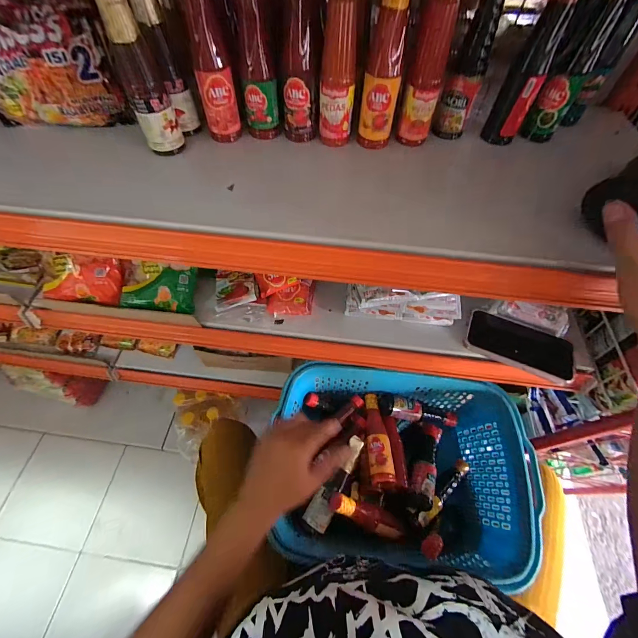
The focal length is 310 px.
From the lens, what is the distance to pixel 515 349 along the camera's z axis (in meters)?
0.46

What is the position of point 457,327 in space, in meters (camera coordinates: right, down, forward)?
(0.214, 0.013, 0.481)

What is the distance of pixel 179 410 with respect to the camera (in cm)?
88.1

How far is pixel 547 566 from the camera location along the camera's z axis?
1.601 ft

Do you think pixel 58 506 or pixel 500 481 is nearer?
pixel 500 481

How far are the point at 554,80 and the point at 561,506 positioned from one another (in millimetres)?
690

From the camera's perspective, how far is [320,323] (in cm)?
48.0

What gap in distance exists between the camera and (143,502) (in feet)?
3.36

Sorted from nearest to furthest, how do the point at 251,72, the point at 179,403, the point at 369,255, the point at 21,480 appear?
the point at 369,255 → the point at 251,72 → the point at 179,403 → the point at 21,480

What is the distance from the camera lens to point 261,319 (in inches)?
18.80

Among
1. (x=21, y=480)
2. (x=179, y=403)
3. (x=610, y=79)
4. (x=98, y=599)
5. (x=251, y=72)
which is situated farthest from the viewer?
(x=21, y=480)

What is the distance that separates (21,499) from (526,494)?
1.45 meters

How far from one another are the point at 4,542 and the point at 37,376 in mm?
553

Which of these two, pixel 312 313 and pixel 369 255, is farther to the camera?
pixel 312 313

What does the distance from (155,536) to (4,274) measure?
2.985ft

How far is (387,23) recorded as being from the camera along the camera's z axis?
0.991 ft

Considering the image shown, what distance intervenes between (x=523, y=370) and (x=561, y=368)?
0.176ft

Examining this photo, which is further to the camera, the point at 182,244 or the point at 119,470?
the point at 119,470

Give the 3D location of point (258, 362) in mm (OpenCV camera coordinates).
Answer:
(-129, 92, 665)

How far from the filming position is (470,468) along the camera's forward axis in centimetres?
59.2

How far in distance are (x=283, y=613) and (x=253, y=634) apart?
27 millimetres

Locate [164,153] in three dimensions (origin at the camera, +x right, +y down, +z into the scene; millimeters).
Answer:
(-189, -202, 380)

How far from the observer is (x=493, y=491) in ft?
1.71
